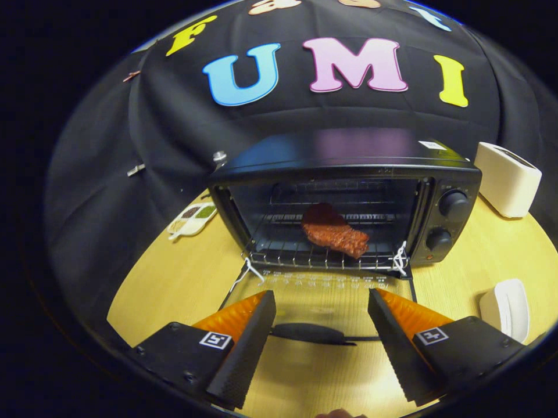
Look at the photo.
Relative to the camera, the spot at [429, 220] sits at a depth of 7 in.
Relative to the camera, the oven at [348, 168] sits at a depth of 6 in.
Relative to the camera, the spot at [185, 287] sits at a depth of 13 in.
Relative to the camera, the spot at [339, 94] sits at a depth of 21 in.
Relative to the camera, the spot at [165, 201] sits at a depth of 32 in.
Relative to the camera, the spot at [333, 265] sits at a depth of 10 in.
